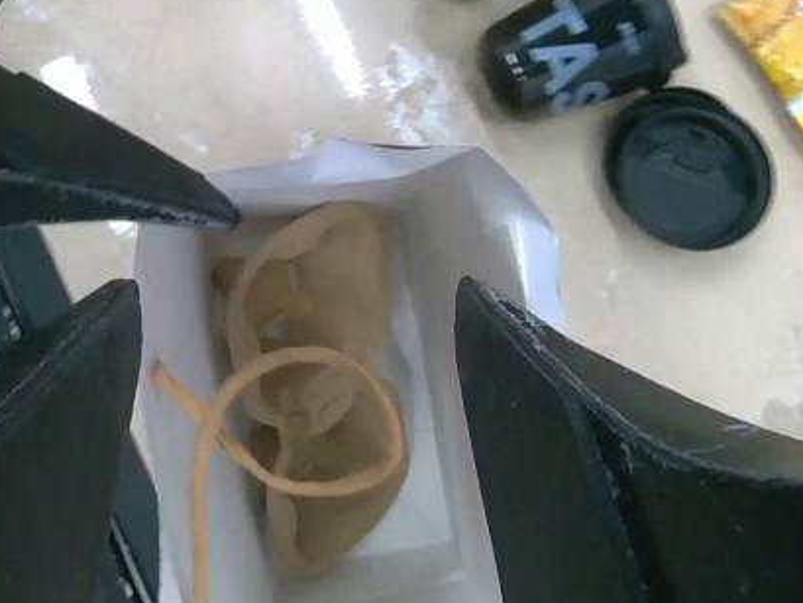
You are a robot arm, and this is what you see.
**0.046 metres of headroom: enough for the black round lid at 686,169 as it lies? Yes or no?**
Yes

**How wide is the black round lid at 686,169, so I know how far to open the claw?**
Best guess: 0.101 metres.

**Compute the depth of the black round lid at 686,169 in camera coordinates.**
That's 0.476 metres.

